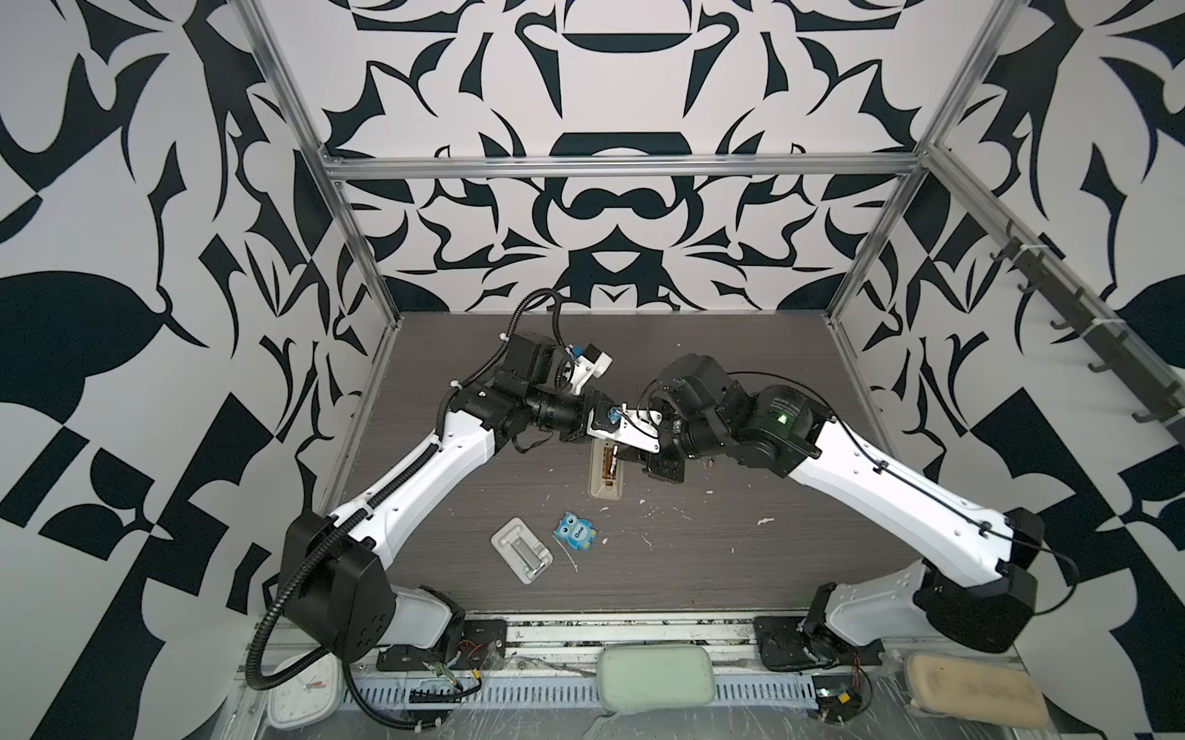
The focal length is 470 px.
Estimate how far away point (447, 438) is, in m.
0.524
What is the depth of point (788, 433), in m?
0.451
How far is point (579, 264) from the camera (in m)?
1.163
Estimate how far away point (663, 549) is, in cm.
85.5
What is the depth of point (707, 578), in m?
0.820
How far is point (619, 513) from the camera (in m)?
0.897
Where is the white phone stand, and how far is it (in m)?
(528, 557), 0.821 m
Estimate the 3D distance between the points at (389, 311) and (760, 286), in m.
0.978
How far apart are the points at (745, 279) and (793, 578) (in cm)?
70.8
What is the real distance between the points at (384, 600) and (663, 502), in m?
0.567
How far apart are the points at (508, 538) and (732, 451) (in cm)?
51.4
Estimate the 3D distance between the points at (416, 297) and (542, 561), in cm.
76.7
